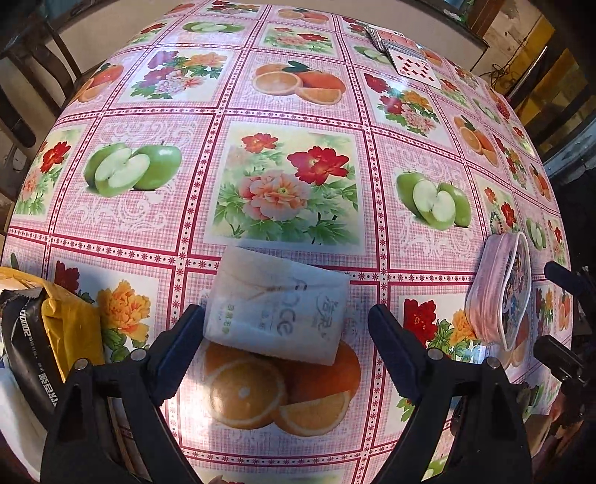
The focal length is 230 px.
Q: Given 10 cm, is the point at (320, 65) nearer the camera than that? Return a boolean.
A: false
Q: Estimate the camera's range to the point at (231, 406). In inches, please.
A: It's about 4.1 in away.
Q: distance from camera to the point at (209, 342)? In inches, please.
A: I'd estimate 4.5 in.
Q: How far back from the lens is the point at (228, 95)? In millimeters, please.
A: It's roughly 165 mm from the lens.
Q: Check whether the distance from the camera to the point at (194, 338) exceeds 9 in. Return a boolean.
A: false
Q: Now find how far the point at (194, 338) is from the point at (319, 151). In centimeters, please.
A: 14.5 cm
